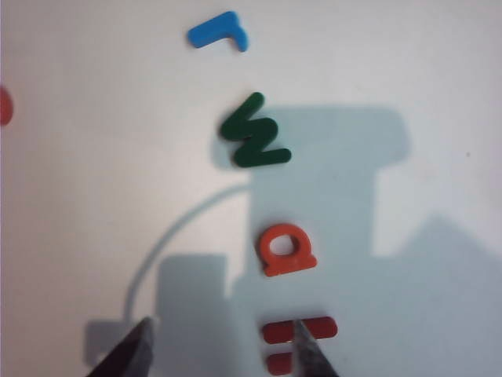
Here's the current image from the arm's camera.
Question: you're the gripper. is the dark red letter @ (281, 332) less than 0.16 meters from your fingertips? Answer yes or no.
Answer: yes

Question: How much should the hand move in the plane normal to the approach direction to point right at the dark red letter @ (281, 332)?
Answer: 0.019 meters right / 0.053 meters down

